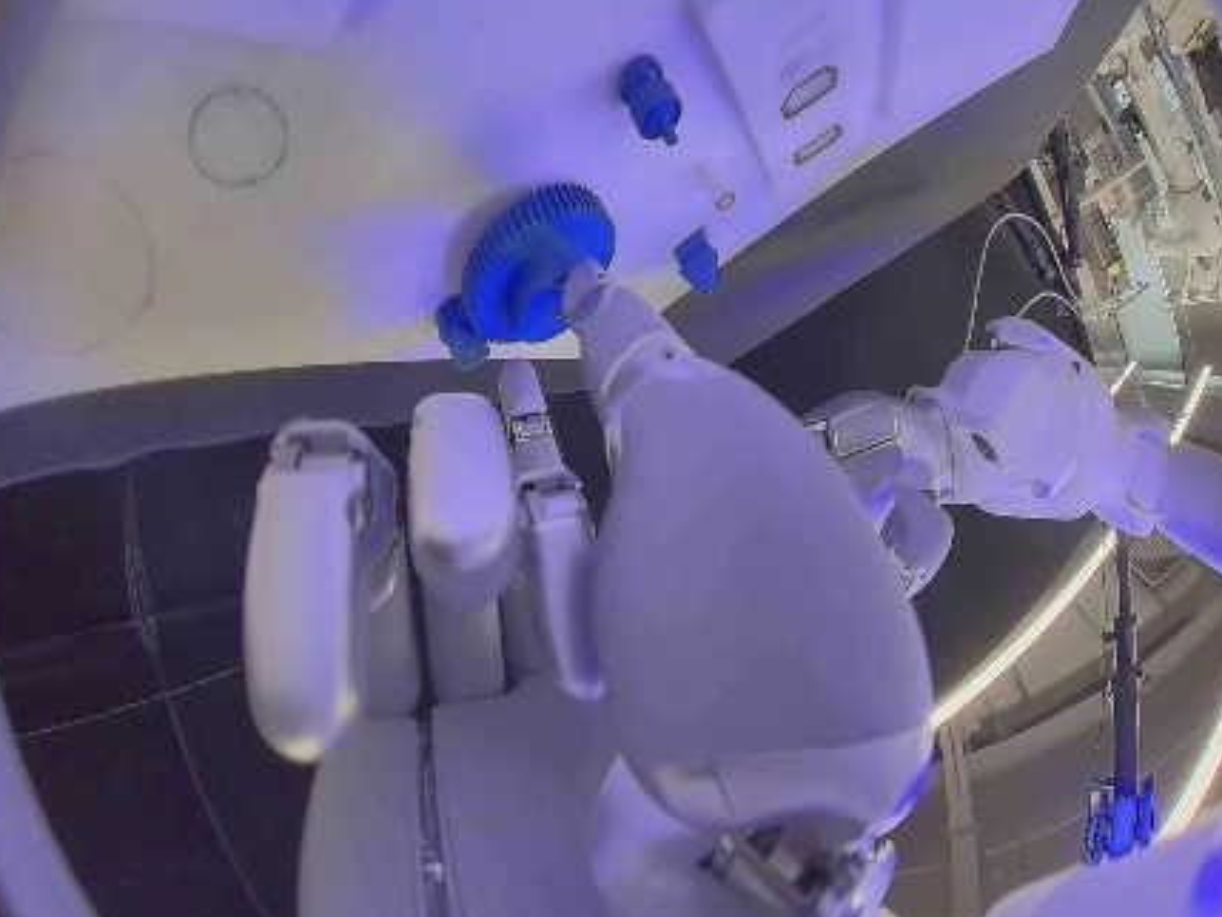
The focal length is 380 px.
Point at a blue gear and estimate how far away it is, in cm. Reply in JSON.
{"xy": [517, 266], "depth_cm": 12.2}
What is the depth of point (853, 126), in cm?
13.7
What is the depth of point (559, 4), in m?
0.064
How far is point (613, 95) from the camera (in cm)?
9.5
